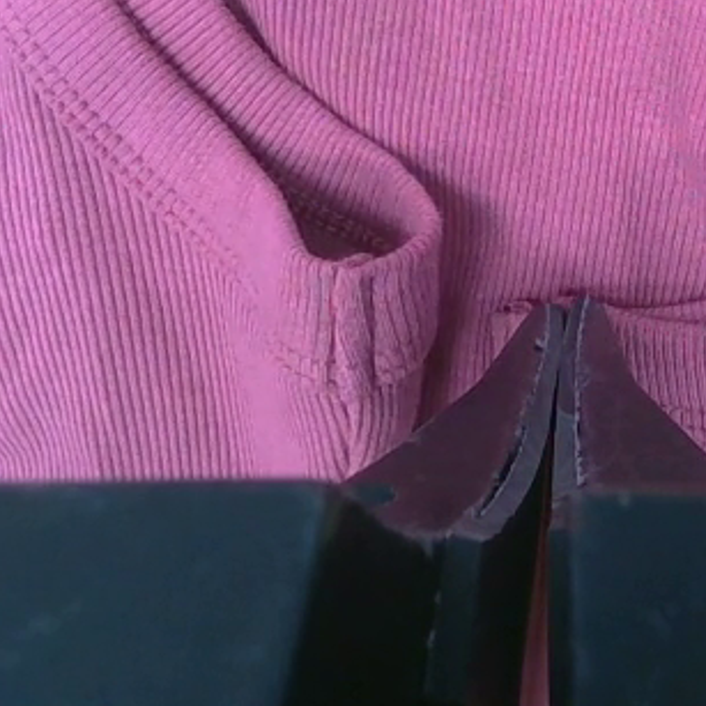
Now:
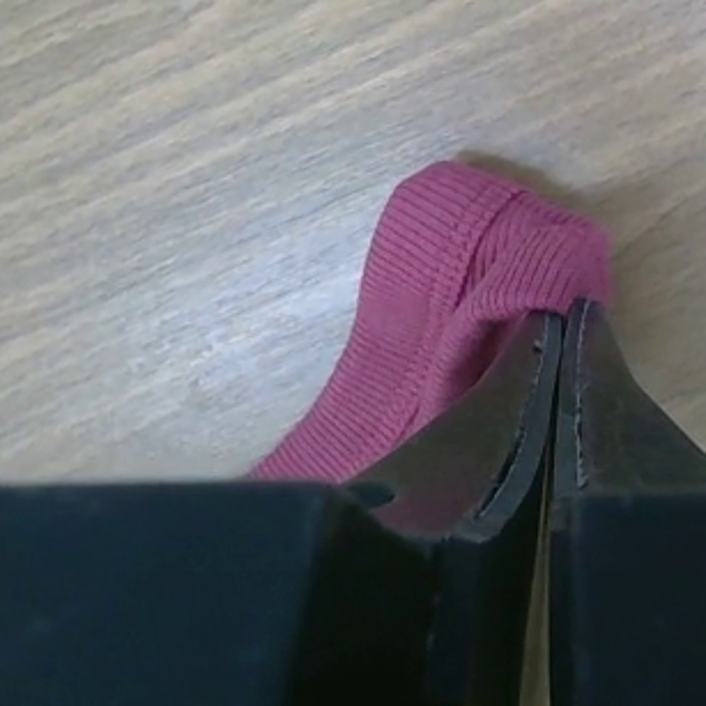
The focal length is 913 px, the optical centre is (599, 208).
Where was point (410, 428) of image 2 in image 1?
moved
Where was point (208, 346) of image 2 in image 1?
out of view
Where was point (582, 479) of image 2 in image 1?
on the gripper
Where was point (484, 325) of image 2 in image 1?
moved
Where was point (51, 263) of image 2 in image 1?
out of view
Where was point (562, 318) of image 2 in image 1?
on the gripper
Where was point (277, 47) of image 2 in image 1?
out of view
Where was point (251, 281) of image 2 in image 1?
out of view
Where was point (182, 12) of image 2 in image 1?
out of view
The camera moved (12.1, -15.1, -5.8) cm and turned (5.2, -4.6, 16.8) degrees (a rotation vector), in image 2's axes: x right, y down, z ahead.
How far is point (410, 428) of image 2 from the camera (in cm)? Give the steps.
Match in image 1: it moved, so can't triangulate
Depth ≈ 18.2 cm
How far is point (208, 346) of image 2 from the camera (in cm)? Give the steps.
Match in image 1: out of view, so can't triangulate
Depth ≈ 19.1 cm
